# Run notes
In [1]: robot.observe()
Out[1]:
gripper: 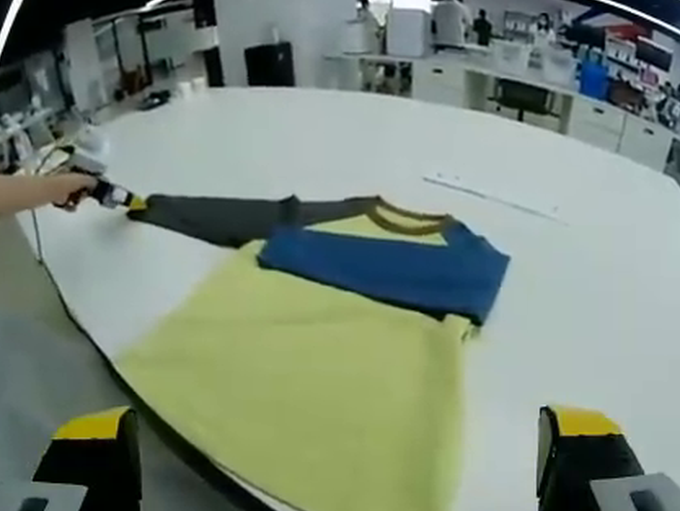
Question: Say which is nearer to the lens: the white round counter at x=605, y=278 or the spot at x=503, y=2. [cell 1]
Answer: The white round counter at x=605, y=278

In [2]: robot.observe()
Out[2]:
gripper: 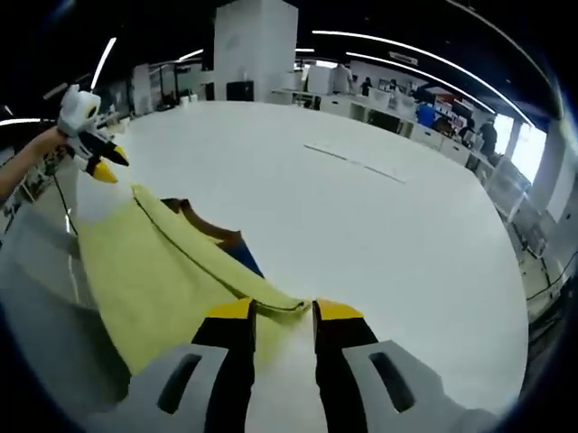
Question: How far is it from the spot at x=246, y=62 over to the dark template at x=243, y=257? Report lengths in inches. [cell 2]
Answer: 121.5 inches

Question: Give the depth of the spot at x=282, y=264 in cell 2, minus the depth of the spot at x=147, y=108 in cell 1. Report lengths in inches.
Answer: -47.2 inches

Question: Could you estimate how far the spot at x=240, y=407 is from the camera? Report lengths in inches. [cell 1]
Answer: 11.5 inches

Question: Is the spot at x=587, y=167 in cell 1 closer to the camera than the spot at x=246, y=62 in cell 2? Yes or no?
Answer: Yes

